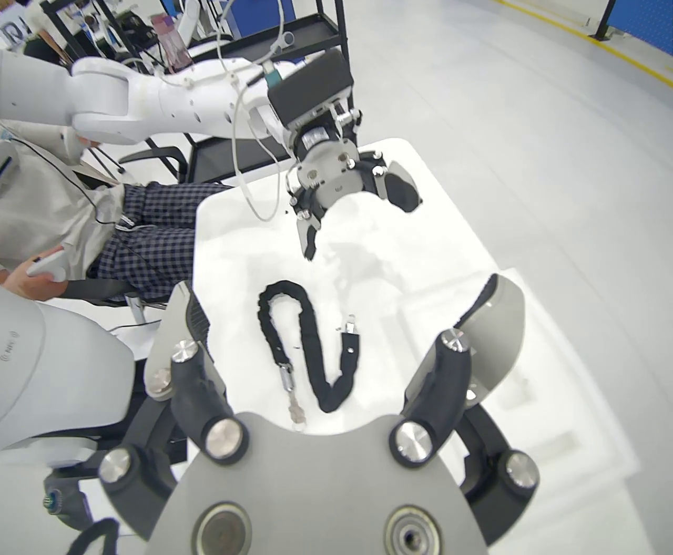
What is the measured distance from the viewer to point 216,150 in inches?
48.95

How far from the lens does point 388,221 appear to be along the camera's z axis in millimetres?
544

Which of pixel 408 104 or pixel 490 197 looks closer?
pixel 490 197

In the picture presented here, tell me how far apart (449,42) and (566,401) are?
3.10m

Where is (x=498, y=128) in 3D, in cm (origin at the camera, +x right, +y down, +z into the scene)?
(106.3, -86.1, 148.9)

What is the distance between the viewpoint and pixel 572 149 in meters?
1.30

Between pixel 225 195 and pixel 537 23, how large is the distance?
3.58 meters

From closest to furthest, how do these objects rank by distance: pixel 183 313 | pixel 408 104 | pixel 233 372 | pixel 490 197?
pixel 183 313
pixel 233 372
pixel 490 197
pixel 408 104

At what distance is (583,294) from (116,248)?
1.65 m

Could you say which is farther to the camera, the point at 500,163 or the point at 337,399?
the point at 500,163

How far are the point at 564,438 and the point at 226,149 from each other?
1477 mm

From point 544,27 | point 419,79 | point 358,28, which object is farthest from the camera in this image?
point 358,28

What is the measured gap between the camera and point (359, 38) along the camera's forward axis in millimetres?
2633

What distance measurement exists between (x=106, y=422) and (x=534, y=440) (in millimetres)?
645

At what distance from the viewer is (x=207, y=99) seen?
32.7cm

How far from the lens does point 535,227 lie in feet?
3.65

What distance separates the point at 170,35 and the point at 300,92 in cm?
108.4

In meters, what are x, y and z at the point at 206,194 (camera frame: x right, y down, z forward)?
(-0.388, -0.230, 0.789)

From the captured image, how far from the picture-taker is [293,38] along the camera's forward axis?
0.90 m

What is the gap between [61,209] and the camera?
62.1 cm

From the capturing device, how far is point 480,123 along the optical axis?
154.5cm

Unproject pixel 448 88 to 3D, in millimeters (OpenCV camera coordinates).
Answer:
(912, -1352, 1816)

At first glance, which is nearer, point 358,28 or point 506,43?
point 506,43
